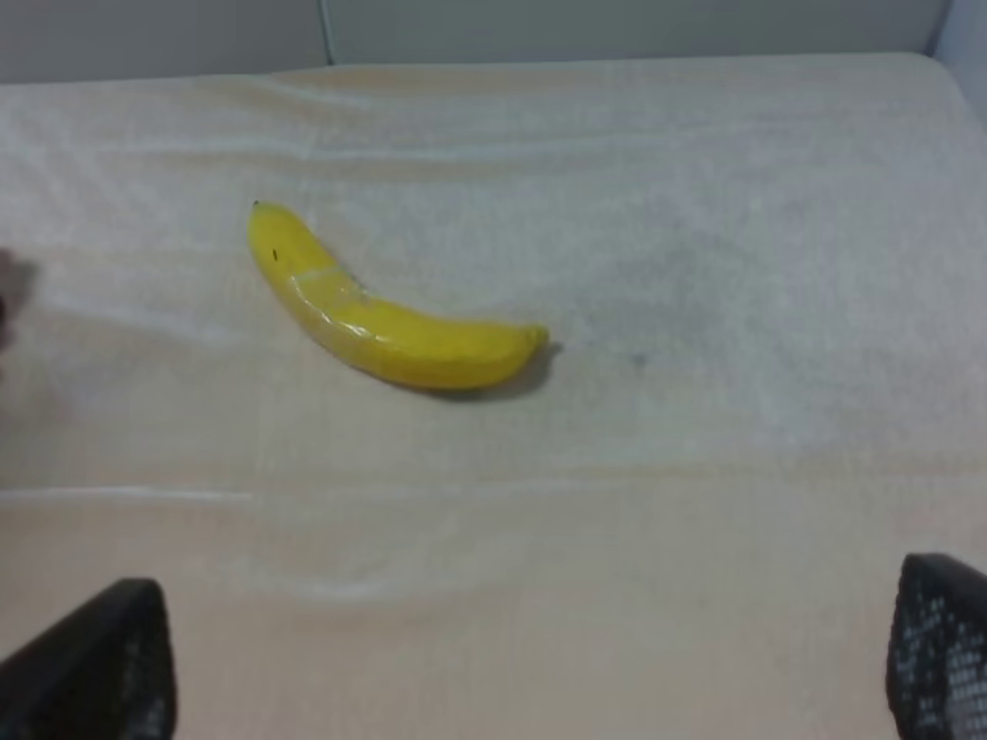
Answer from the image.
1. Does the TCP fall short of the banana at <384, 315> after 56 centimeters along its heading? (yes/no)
No
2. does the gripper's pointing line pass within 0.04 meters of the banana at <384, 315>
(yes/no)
No
